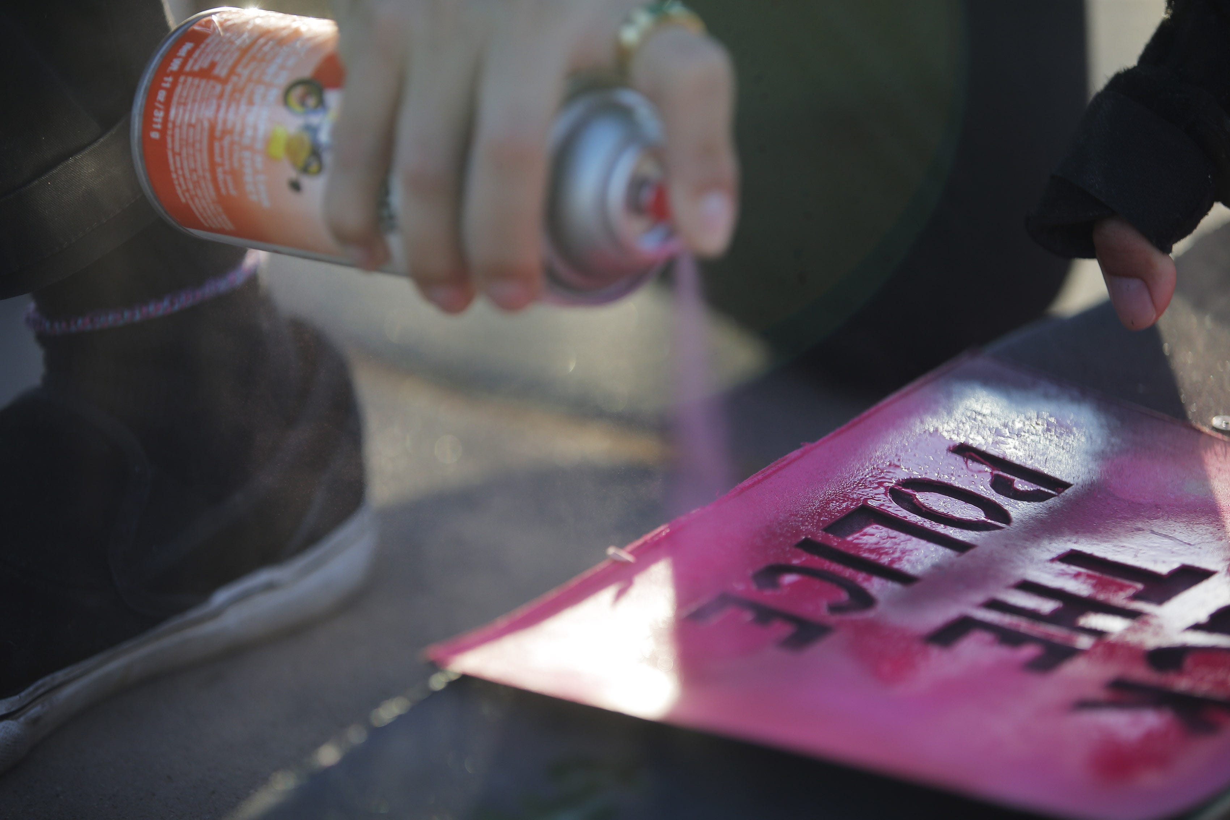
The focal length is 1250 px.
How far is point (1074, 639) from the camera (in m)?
0.38
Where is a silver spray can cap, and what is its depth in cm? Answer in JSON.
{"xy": [606, 199], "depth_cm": 35.7}
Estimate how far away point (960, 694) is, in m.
0.36
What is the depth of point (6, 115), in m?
0.52
